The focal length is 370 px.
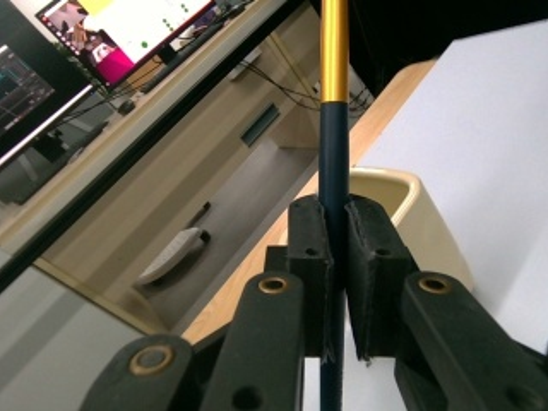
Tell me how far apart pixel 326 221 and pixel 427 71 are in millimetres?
539

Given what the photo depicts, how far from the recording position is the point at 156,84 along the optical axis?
146.3cm

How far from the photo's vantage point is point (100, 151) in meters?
1.23

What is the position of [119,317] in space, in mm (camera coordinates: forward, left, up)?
(1364, 555, -403)

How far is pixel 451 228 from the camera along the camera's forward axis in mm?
305

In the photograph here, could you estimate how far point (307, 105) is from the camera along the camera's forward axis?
1614 millimetres

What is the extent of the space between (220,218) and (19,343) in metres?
1.08

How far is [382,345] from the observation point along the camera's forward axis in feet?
0.25

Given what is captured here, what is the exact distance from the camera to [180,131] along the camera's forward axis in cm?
136.3

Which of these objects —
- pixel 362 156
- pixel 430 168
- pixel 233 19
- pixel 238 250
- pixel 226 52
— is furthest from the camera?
pixel 238 250

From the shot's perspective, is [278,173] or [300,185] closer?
[300,185]

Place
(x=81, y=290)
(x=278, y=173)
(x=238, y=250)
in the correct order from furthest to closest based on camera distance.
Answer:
(x=278, y=173) > (x=238, y=250) > (x=81, y=290)

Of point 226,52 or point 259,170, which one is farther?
point 259,170

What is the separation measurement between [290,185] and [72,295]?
1026 mm

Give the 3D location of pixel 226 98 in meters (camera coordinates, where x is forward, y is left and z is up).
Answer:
(1.425, 0.177, 0.407)

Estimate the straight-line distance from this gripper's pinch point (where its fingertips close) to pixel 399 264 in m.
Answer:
0.04

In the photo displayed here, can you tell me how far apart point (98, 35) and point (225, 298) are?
1445 mm

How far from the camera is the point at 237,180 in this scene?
229.0 centimetres

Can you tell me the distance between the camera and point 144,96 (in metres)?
1.47

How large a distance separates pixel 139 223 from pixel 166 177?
7.59 inches

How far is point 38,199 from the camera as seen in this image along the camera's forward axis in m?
1.20

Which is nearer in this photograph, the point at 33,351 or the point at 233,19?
the point at 33,351

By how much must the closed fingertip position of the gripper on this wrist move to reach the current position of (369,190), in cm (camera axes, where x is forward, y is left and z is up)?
(14.3, -5.0, 1.8)

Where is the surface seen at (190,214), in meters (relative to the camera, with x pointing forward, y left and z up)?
(1.469, 0.321, -0.037)

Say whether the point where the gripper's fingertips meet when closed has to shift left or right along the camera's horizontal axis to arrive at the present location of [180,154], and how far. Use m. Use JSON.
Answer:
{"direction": "left", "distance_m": 0.356}

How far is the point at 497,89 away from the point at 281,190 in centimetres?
149.2

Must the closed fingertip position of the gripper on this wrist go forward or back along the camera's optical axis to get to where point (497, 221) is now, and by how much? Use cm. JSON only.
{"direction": "forward", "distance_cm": 16.8}
